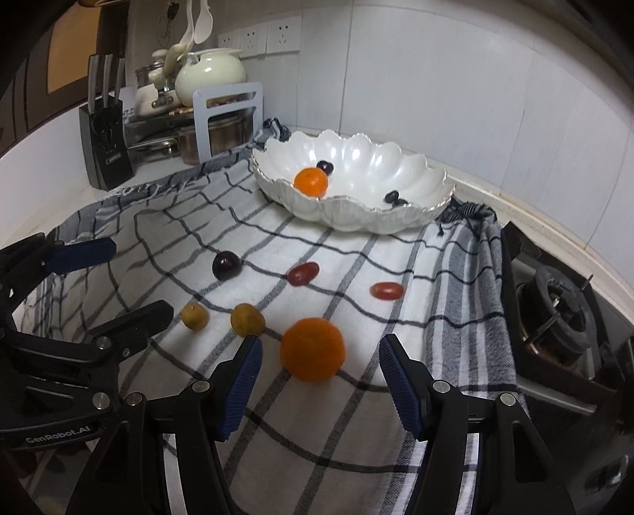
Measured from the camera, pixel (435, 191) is 31.6 centimeters away.
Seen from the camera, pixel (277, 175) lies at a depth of 33.4 centimeters.
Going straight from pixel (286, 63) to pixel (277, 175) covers 30.9 centimeters.
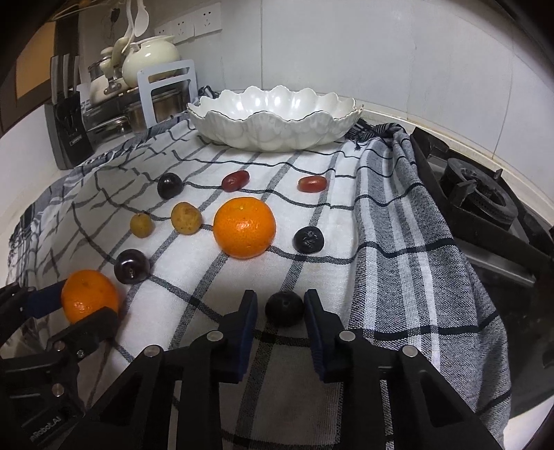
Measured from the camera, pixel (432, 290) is 11.3 centimeters away.
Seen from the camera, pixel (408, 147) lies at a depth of 21.4 centimeters.
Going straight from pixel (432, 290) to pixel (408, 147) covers 18.8 centimeters.
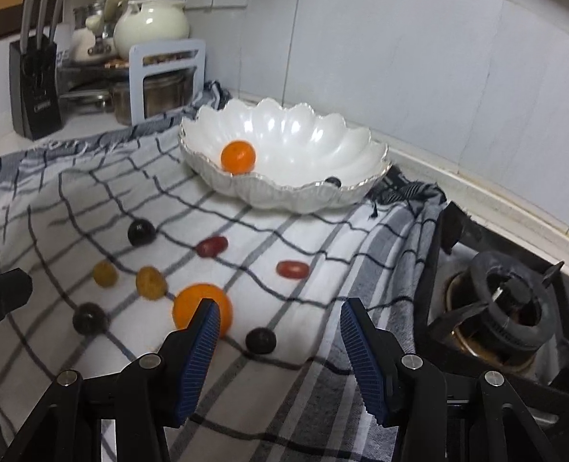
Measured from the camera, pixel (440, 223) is 28.6 centimeters away.
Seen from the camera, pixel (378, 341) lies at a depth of 8.8 centimeters.
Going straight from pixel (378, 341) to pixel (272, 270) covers 18.8 centimeters.
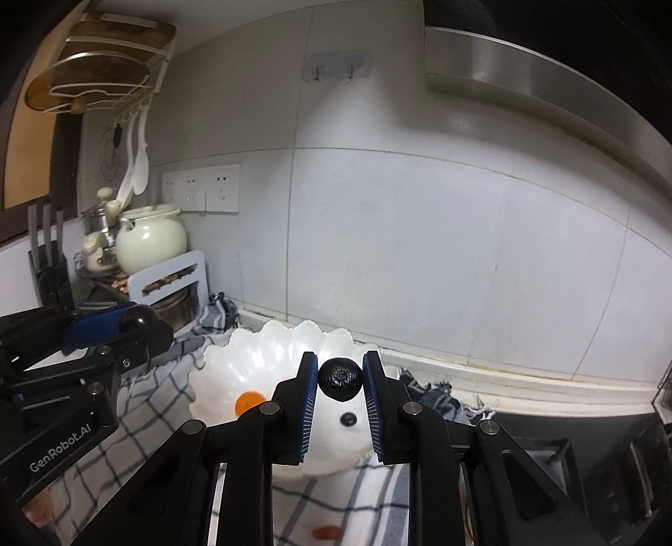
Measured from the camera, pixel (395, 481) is 23.1 centimeters away.
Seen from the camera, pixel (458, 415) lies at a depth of 30.5 centimeters.
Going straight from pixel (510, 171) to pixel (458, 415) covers 35.0 centimeters.
